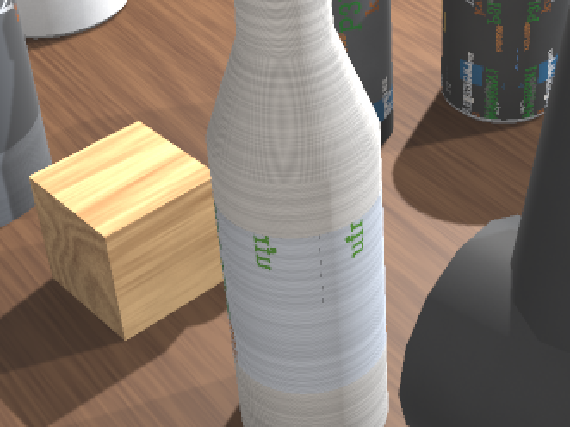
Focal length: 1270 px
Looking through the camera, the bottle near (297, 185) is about 414 mm away.
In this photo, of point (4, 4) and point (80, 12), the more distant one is point (80, 12).
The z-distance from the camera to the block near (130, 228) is 531 mm.
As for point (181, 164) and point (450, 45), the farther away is point (450, 45).
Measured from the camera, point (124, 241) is 533 mm away.
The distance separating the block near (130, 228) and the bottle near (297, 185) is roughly 137 mm.
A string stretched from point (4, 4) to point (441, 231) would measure 228 mm.
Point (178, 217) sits 548 mm from the camera.
